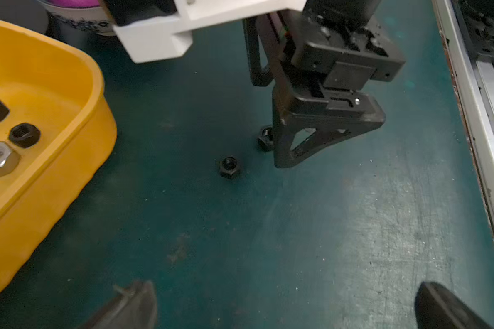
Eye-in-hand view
> How far is the storage box seen at (33, 234) from me, looking through this camera (millimetres)?
I'd say 185 mm.
> is the gripper right of the storage box seen at (33, 234)
Reply YES or NO.
YES
